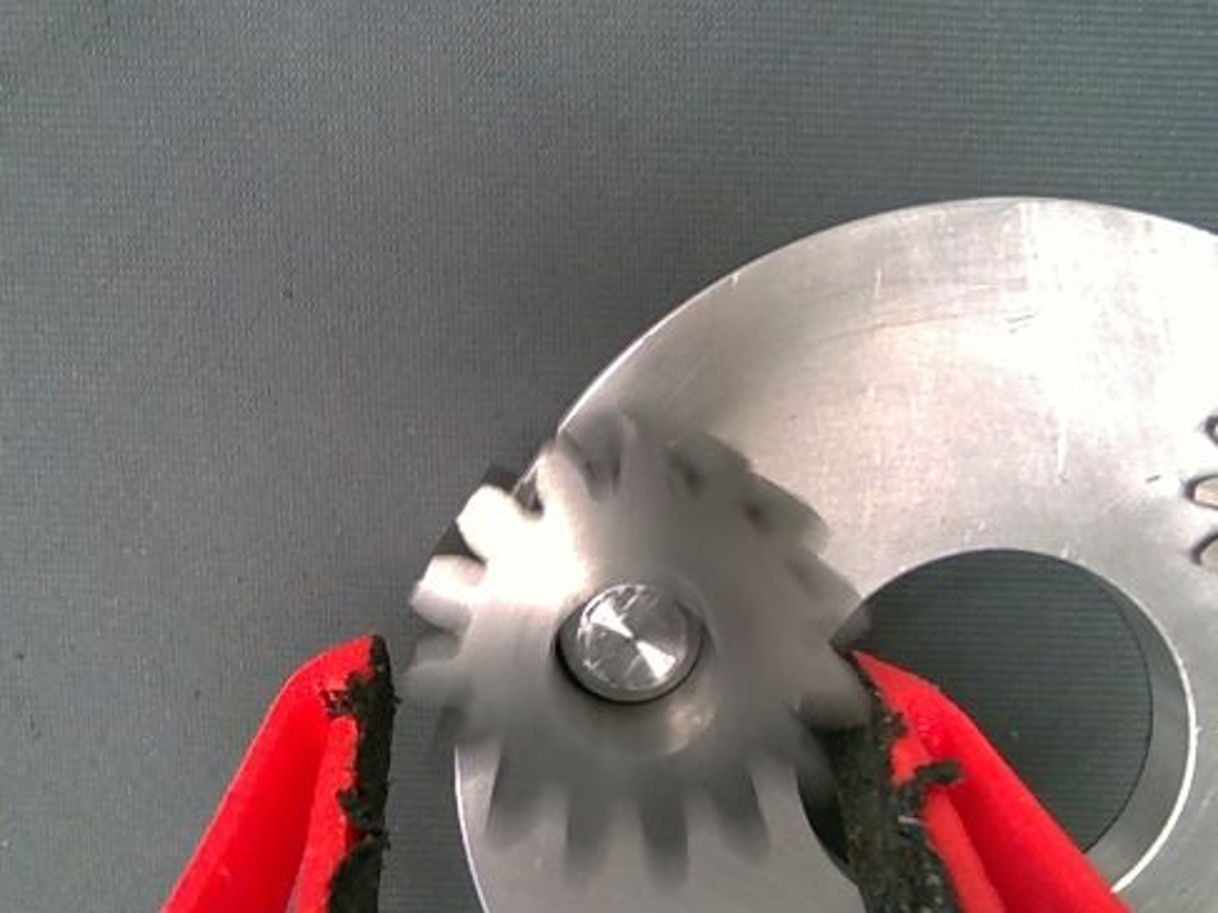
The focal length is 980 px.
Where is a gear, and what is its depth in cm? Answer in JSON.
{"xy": [644, 546], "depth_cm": 9.4}
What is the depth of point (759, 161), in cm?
12.2
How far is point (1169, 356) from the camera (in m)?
0.11
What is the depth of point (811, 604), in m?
0.09
